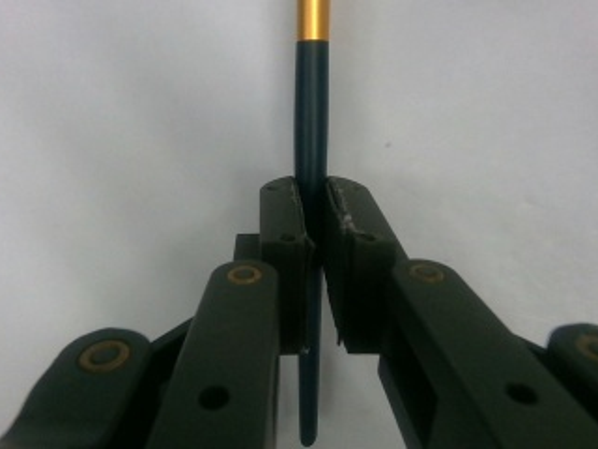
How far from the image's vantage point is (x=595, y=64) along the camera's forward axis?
0.330 ft

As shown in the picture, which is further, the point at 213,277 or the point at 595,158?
the point at 595,158

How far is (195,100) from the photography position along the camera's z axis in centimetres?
10.5

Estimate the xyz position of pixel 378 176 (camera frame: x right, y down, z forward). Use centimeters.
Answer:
(2.1, -1.3, 10.8)

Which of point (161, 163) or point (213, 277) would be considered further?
point (161, 163)

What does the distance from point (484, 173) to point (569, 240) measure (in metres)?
0.029

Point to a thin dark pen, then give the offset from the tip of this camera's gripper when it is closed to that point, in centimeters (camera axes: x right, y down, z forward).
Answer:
[313,159], offset (-0.1, -2.4, -1.6)

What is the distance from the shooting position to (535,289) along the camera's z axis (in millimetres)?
112

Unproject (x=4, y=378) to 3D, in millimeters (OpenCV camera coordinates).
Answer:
(-94, 49, 125)

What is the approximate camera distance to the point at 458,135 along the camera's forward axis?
105 mm

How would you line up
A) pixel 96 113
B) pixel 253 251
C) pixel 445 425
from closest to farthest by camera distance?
pixel 445 425 → pixel 253 251 → pixel 96 113

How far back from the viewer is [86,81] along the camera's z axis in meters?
0.105

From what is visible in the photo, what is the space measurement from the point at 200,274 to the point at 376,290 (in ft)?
0.184

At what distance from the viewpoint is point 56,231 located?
11.4 cm

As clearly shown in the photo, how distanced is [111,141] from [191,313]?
0.053m

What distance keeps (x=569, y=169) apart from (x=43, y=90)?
0.458 ft

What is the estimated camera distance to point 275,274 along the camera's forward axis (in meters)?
0.073

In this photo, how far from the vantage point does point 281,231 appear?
7.8 cm
